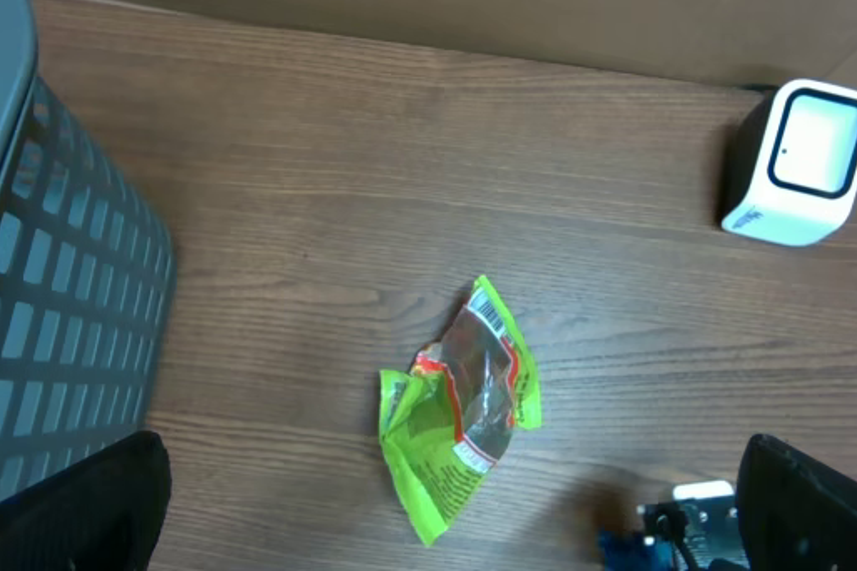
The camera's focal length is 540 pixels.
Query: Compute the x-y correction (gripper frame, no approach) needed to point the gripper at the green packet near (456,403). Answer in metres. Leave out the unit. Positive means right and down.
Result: [0.01, 0.19]
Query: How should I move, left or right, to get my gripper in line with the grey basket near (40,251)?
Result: left
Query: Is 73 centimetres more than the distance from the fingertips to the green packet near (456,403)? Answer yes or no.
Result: yes
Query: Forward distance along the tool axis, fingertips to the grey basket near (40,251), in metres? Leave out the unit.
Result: 0.18
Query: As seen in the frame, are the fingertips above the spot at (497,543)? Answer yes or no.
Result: yes
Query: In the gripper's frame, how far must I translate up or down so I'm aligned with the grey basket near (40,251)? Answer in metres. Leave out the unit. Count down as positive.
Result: 0.04
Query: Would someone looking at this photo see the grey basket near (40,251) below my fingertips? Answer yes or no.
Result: no
